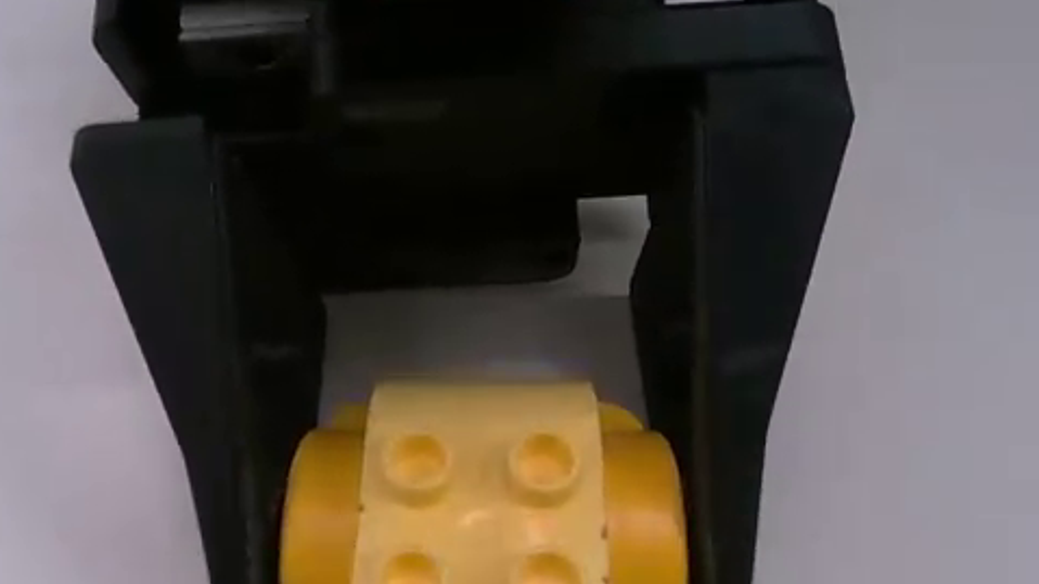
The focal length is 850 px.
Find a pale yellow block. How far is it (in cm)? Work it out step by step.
Pixel: (480, 561)
Edges: (361, 522), (604, 522)
Size in the image = 604 - 361 = 243 px
Physical size: about 3.0 cm
Distance = focal length * physical size / size in the image = 850 * 3.0 / 243 = 10.5 cm
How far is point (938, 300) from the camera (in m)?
0.177
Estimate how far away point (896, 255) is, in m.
0.184
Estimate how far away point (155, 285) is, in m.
0.113
